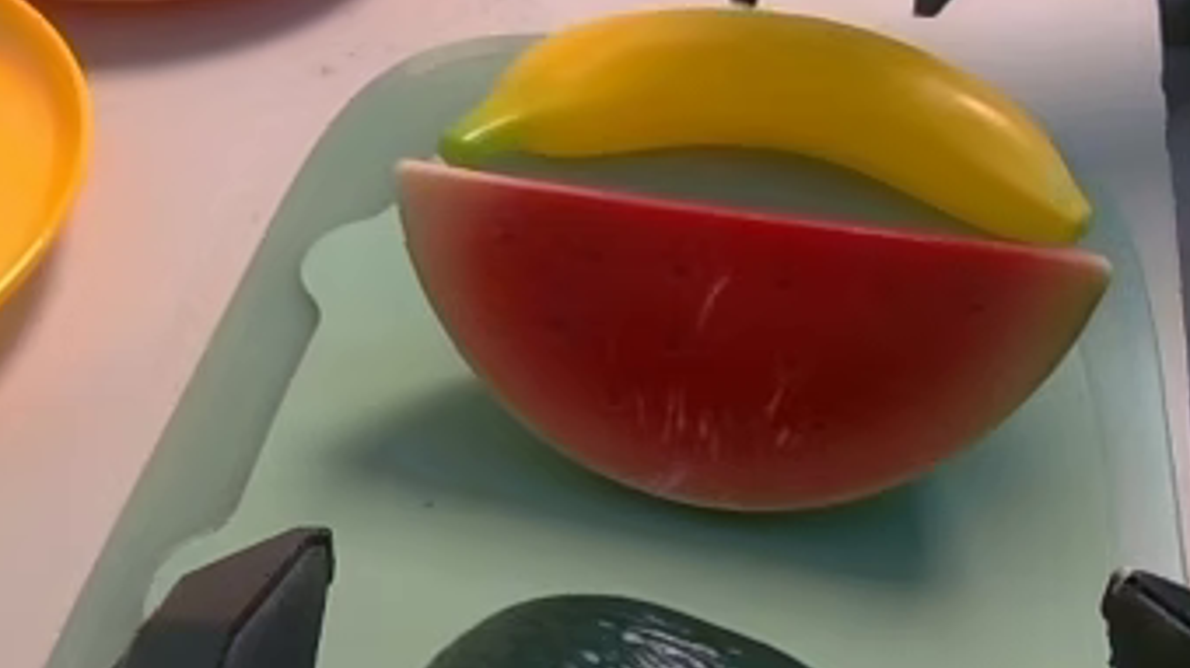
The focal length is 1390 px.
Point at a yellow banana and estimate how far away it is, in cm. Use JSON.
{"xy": [834, 92], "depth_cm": 34.9}
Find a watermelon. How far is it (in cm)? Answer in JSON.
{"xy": [719, 354], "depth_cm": 22.6}
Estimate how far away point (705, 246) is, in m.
0.216
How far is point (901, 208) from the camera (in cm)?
34.6
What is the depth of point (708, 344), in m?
0.225
